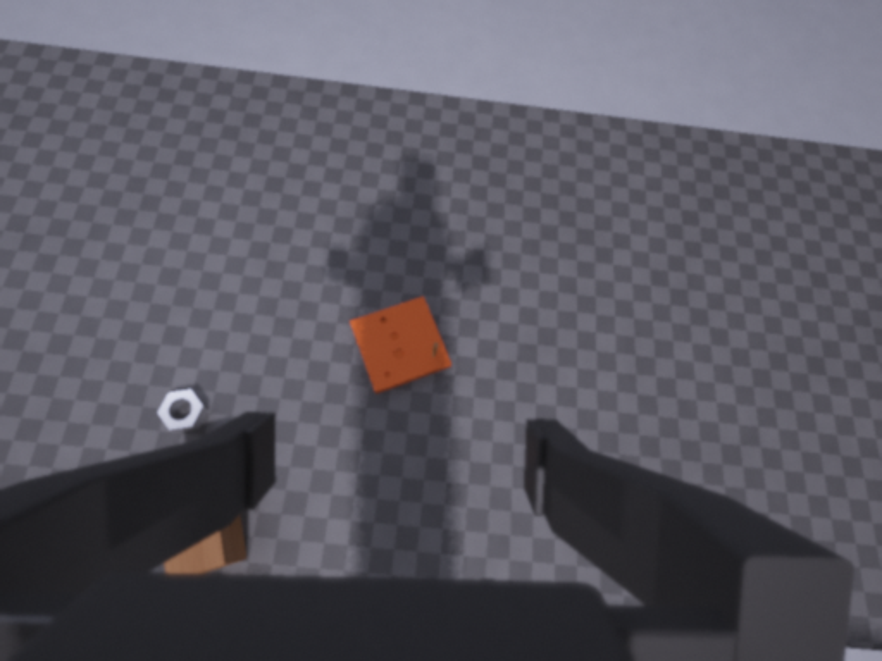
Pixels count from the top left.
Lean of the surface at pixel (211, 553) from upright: 90 deg
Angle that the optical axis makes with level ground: 70 deg
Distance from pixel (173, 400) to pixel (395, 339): 202mm
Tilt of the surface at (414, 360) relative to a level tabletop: 1 deg
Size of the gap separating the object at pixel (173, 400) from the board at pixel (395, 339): 145mm
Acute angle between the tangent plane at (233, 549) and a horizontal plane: 90 deg
